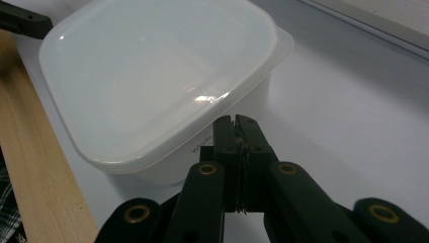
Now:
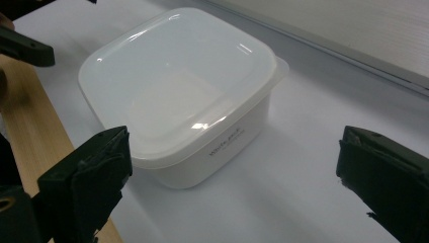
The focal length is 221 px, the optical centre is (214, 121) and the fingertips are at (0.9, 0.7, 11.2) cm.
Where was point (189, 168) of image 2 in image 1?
[171, 166]
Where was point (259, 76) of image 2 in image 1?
[255, 54]
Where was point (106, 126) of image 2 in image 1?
[69, 127]
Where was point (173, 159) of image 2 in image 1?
[144, 163]
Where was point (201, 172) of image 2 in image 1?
[186, 168]
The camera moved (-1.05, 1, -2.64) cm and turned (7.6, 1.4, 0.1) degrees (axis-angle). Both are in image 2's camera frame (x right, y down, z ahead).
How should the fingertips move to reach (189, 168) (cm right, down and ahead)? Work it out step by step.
Same point in image 1: (171, 166)
Lens distortion: small
Corrected for the turn = (171, 166) rotated by (-7.6, -1.4, -0.1) degrees = (164, 198)
Parallax in y = 198 - 168 = 30 px
Pixels from centre = 198 - 121 = 77 px
Depth = (focal length * move down - pixels from centre * move ahead) / parallax = (221 * 1 - 77 * (-2.64)) / 30 = (221 - (-203.28)) / 30 = 424.28 / 30 = 14.1 cm
Right of the camera = (x - centre x) * depth / focal length = (189 - 214) * 14.1 / 221 = -1.6 cm
Down from the camera = (y - centre y) * depth / focal length = (168 - 121) * 14.1 / 221 = 3.0 cm
Offset = (right, down, depth) - fingertips = (-1.6, 3.0, 14.1) - (0.9, 0.7, 11.2) = (-2.5, 2.3, 2.9) cm
Between the fingers? no
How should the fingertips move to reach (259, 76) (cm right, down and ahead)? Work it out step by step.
Same point in image 1: (255, 54)
Lens distortion: small
Corrected for the turn = (255, 54) rotated by (-7.6, -1.4, -0.1) degrees = (248, 85)
Parallax in x = 248 - 259 = -11 px
Pixels from centre = 248 - 214 = 34 px
Depth = (focal length * move right - pixels from centre * move ahead) / parallax = (221 * (-1.05) - 34 * (-2.64)) / (-11) = (-232.05 - (-89.76)) / (-11) = -142.29 / (-11) = 12.9 cm
Right of the camera = (x - centre x) * depth / focal length = (259 - 214) * 12.9 / 221 = 2.6 cm
Down from the camera = (y - centre y) * depth / focal length = (76 - 121) * 12.9 / 221 = -2.6 cm
Offset = (right, down, depth) - fingertips = (2.6, -2.6, 12.9) - (0.9, 0.7, 11.2) = (1.7, -3.3, 1.7) cm
Between the fingers? no
